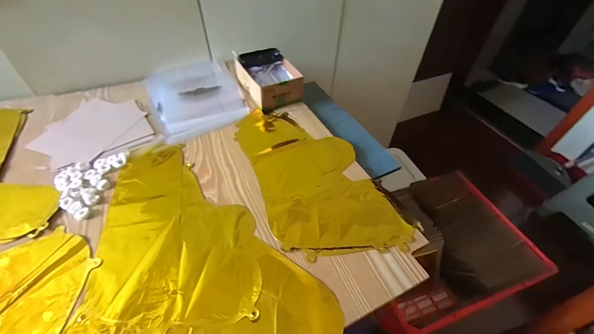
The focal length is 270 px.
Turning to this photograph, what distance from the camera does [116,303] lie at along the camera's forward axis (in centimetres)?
38.5

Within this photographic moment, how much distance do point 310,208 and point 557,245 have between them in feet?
5.504

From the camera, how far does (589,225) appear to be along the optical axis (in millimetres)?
1274

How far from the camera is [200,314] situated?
37.2cm

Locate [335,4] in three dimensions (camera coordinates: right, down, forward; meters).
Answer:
(0.135, -0.562, 0.932)

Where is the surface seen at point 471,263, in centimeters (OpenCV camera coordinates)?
(49.2, 27.2, 75.6)

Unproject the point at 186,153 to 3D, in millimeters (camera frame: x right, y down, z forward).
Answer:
(-243, -29, 592)

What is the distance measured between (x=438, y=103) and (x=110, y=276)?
2.256m

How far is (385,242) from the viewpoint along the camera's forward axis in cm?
44.7

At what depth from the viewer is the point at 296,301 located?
1.261 feet

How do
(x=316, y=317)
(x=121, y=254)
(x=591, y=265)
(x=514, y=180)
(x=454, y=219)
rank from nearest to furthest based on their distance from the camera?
(x=316, y=317) < (x=121, y=254) < (x=454, y=219) < (x=591, y=265) < (x=514, y=180)

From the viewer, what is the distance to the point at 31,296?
39.0 centimetres

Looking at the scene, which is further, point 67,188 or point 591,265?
point 591,265

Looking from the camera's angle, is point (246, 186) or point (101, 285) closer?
point (101, 285)

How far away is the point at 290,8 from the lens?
89.5 cm

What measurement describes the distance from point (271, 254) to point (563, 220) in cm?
171.6

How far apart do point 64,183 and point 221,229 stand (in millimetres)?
336

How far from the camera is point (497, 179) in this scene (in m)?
1.765

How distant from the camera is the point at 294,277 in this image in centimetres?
40.8

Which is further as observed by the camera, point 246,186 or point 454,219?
point 454,219

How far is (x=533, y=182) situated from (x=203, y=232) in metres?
1.832

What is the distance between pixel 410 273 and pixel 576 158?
6.479 ft

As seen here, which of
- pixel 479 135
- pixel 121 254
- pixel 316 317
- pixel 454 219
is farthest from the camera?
pixel 479 135
